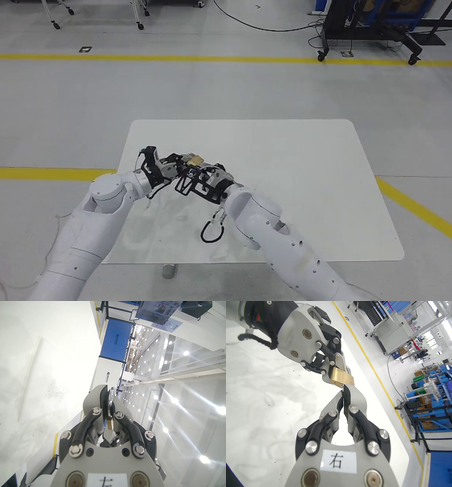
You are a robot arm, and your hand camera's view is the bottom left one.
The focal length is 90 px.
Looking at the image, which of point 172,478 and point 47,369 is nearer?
point 47,369

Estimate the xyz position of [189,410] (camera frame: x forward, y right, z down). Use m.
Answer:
(5.490, 5.420, 1.130)

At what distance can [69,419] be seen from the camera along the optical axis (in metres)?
0.510

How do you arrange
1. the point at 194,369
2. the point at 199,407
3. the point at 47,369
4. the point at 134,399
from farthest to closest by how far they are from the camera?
the point at 134,399 > the point at 199,407 > the point at 194,369 > the point at 47,369

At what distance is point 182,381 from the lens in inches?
236.09

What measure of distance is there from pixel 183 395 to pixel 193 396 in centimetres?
58.9

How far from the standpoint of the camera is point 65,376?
0.321 meters

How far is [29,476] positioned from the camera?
1104 mm

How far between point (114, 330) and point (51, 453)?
14.600 feet

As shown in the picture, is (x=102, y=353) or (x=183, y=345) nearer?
(x=102, y=353)

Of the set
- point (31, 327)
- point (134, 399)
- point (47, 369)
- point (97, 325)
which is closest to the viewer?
point (31, 327)

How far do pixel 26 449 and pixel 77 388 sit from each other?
1.073 ft

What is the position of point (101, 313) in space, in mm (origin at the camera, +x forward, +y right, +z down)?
(2540, -273, -2591)

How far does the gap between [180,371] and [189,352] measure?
3.916 ft

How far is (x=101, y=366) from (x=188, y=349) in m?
5.297

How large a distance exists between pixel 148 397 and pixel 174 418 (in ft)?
8.169

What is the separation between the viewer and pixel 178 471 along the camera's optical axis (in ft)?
16.271

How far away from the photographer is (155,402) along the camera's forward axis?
704.5 cm

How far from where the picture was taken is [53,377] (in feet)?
0.834

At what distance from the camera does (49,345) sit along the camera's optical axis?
0.674 ft

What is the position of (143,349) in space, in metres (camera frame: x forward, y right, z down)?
(7.460, 3.074, -4.059)

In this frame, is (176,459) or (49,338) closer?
(49,338)

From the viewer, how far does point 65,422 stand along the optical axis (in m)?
0.457
